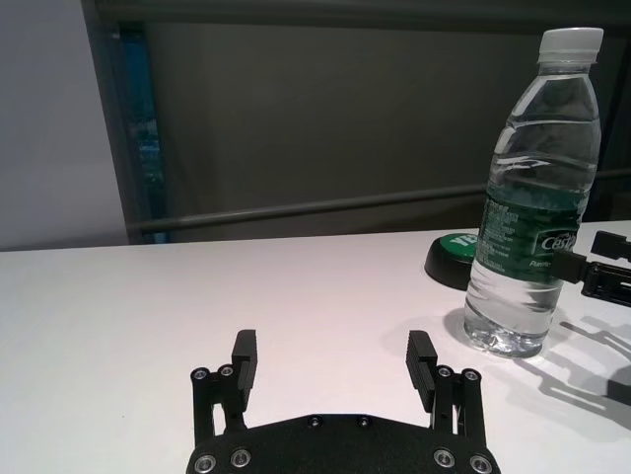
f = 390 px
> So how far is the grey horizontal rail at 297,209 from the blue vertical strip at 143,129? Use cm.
38.8 centimetres
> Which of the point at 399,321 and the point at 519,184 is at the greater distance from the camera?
the point at 399,321
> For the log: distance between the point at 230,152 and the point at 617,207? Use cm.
124.0 centimetres
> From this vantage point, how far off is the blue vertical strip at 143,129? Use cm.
83.4 centimetres
